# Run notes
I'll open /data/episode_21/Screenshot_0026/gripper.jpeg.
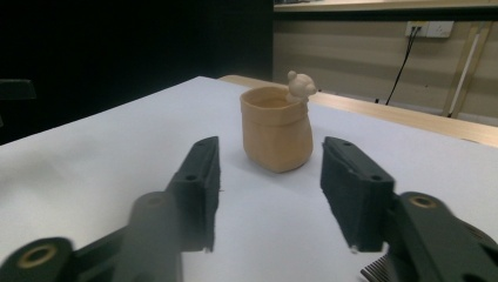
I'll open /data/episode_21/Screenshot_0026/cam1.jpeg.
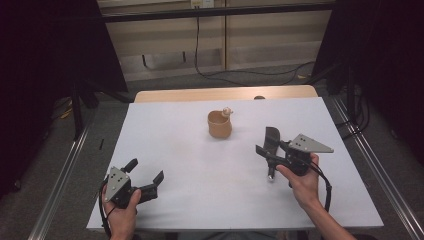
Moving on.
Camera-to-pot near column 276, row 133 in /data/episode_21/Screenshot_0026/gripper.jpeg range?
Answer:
~27 cm.
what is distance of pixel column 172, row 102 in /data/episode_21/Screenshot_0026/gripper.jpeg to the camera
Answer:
~52 cm.
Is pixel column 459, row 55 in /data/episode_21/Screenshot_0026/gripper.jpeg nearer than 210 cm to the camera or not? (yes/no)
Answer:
Yes.
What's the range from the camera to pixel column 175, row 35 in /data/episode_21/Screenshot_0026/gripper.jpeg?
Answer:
~96 cm.
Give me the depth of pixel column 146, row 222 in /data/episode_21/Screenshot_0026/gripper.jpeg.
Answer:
~6 cm.
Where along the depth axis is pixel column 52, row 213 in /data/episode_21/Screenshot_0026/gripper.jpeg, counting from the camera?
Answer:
~27 cm.
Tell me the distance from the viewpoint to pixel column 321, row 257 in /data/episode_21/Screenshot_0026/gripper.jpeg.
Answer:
~20 cm.
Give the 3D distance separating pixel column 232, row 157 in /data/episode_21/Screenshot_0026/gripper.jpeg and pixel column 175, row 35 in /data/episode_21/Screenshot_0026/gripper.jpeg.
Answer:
~81 cm.
